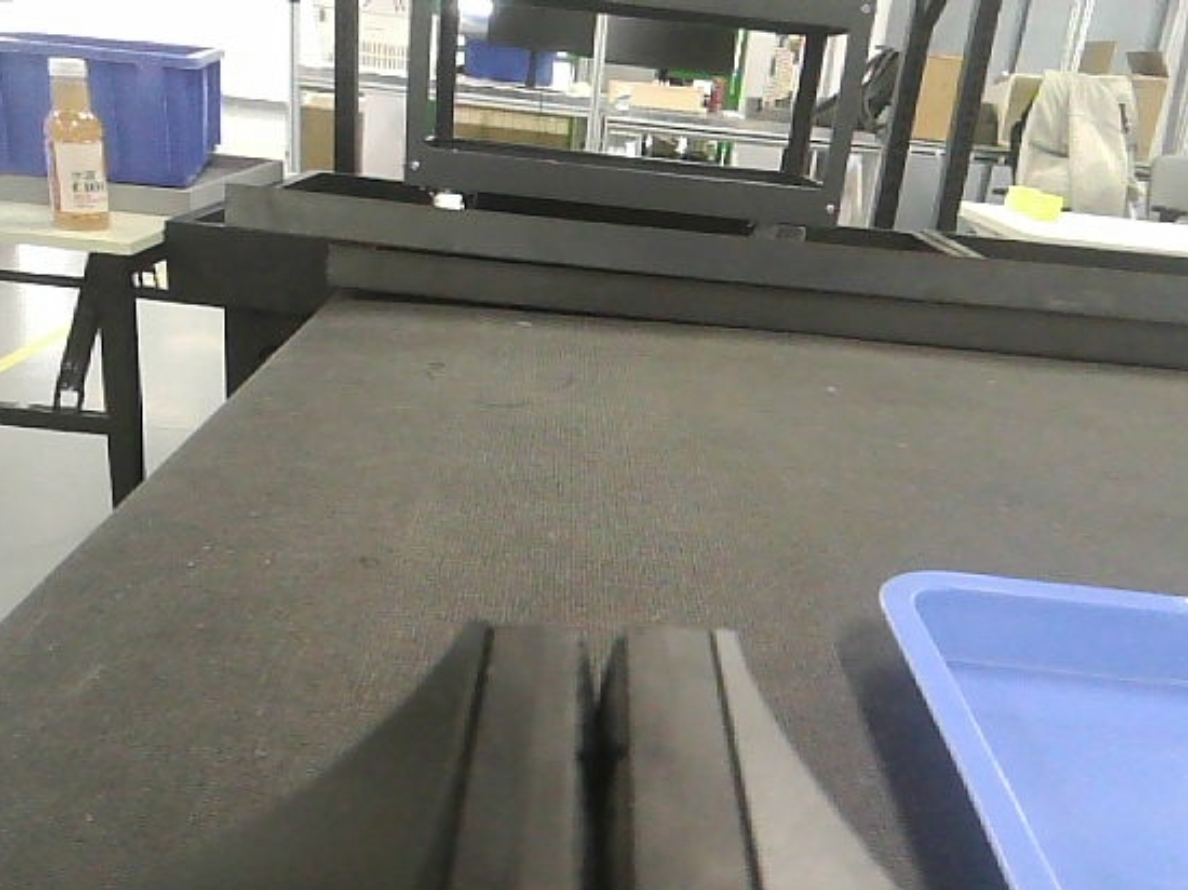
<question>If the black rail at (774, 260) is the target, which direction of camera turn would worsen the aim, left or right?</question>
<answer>left</answer>
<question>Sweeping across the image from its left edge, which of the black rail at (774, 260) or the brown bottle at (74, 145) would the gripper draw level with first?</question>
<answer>the brown bottle</answer>
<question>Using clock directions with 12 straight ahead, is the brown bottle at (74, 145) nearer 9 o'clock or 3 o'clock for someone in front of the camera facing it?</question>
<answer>3 o'clock</answer>
